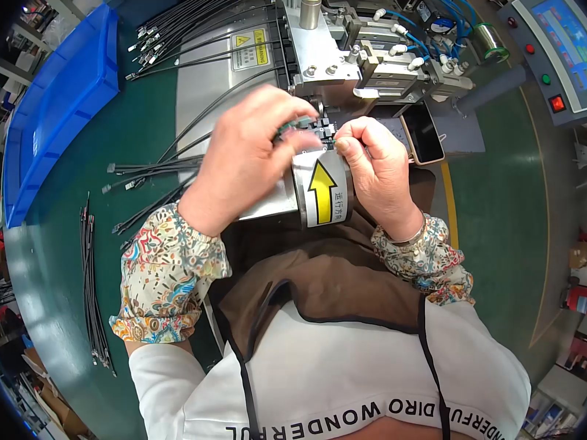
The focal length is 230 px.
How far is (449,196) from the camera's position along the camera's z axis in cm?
112.2

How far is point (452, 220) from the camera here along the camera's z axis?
1132 mm

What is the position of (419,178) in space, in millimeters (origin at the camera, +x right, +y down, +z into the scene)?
(338, -109, 532)

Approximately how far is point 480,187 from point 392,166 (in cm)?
144.5

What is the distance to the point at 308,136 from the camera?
0.595ft

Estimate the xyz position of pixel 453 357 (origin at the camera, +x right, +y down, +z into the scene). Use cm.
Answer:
(14.0, 12.4, 13.4)

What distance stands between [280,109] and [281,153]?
0.037 metres

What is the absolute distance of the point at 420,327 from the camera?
0.553 feet

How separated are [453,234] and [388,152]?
52.48 inches

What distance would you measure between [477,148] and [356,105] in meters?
0.407

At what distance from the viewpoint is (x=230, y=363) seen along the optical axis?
0.168m

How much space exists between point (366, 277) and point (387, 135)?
161 millimetres

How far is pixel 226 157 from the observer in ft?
0.515

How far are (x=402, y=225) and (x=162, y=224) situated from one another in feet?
0.760

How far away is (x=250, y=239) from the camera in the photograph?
544 millimetres

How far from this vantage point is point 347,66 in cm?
21.2

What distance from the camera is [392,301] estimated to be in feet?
0.672

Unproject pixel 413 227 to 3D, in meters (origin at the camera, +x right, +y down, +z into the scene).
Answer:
(0.130, 0.009, 0.221)
